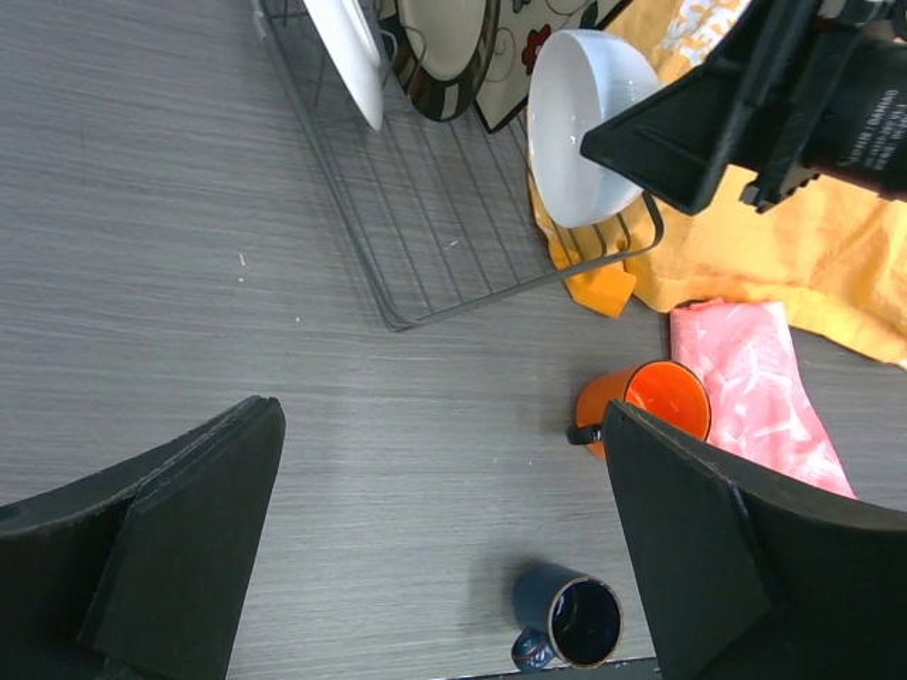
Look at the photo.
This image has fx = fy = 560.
### Suppose the cup seen at 581,626 stays put and the gripper edges left from the camera's view. Does the gap between them shrink?
a. no
b. yes
a

### Rotating the image by a full turn, which half holds the white bowl seen at 590,77, left or right?
a. right
b. left
a

